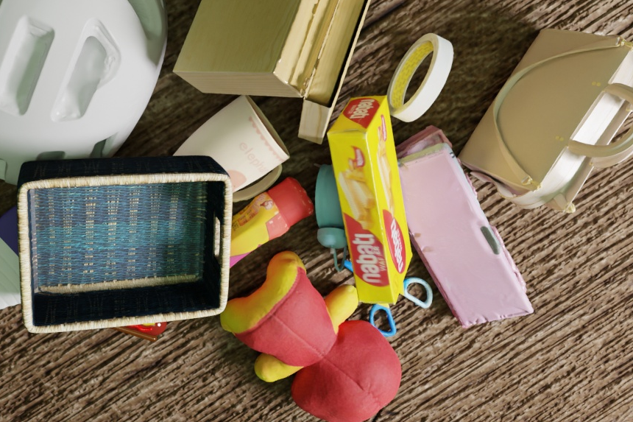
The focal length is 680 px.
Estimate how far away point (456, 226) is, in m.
0.71
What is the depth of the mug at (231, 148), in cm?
71.5
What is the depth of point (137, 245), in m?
0.59
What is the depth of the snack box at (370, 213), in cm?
70.1
